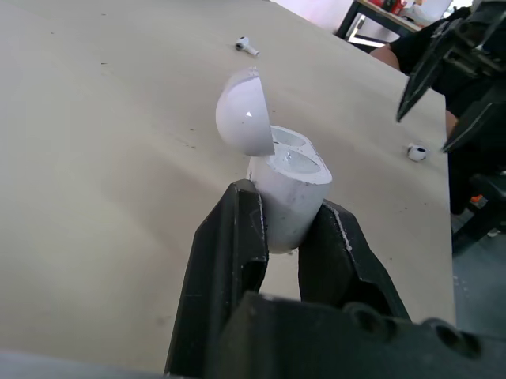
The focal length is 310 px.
What's the camera's distance to the lid at 243,122? (in cm) No need to be exact. Number only.
8
Find the distance between the earbud at 243,45 and the camera. (in cm) No need to be exact. Number only.
34
Calculate the distance from the earbud at 243,45 to the lid at 243,122. (in cm) No need to be exact. Number only.
30
what length is the lid at 243,122
(in cm) No need to be exact. Number only.
2
